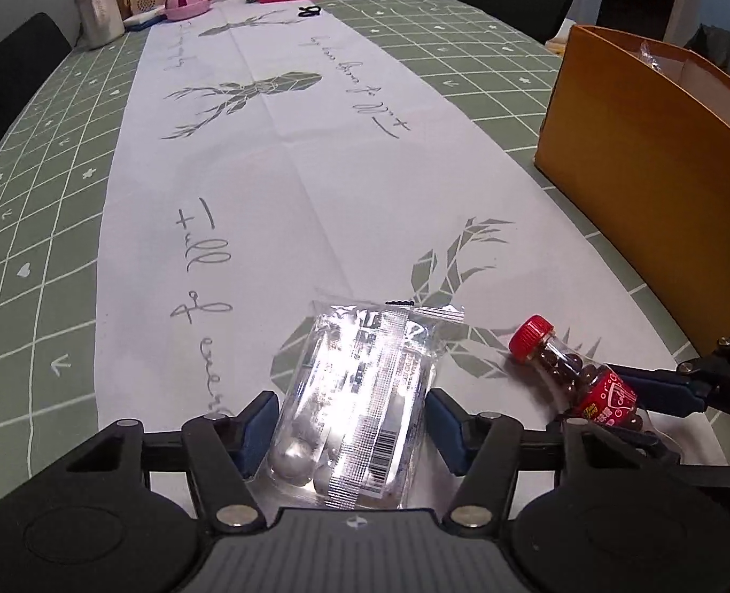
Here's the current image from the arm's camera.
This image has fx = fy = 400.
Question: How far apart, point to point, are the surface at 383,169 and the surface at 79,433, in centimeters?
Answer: Approx. 24 cm

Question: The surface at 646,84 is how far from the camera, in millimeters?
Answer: Approx. 153 mm

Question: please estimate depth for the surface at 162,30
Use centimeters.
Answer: Approx. 52 cm

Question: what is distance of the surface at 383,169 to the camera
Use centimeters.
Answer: Approx. 26 cm

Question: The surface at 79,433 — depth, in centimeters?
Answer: Approx. 15 cm

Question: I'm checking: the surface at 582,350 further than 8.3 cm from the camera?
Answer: Yes

